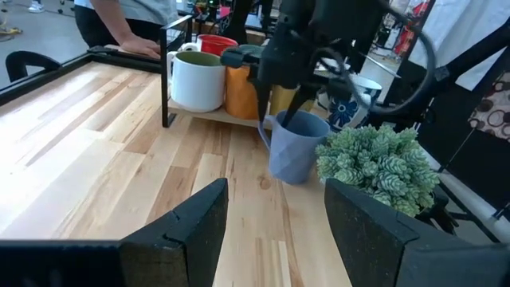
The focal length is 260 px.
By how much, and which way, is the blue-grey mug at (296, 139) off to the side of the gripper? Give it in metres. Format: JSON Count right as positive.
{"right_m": 0.049}
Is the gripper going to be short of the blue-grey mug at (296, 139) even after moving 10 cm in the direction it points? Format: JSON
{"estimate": true}
